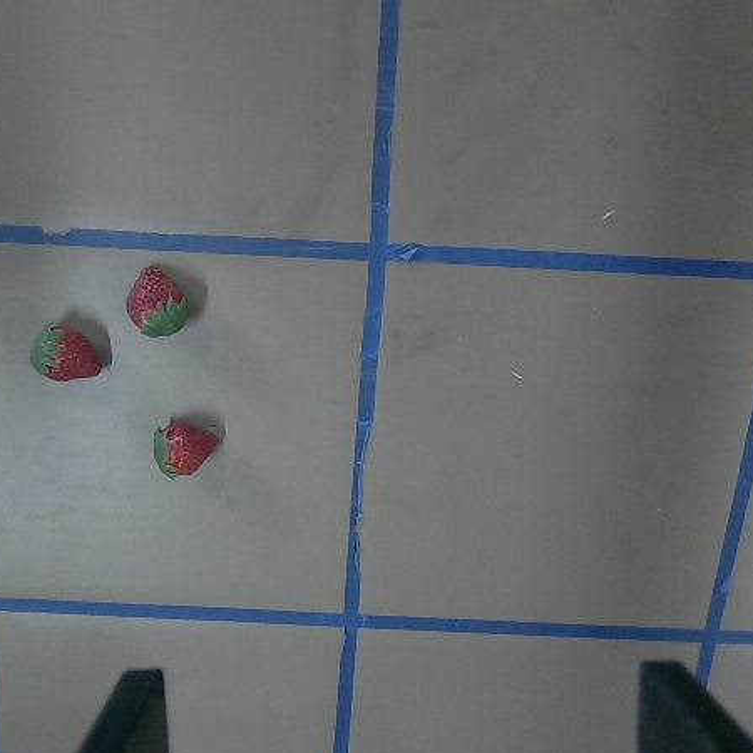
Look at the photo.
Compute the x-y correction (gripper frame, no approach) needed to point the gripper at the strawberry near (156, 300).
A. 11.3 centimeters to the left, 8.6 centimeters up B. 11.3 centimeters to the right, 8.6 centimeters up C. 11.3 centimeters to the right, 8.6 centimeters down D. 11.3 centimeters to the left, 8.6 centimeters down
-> A
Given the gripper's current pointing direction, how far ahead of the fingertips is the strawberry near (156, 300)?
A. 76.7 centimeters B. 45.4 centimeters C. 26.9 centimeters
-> C
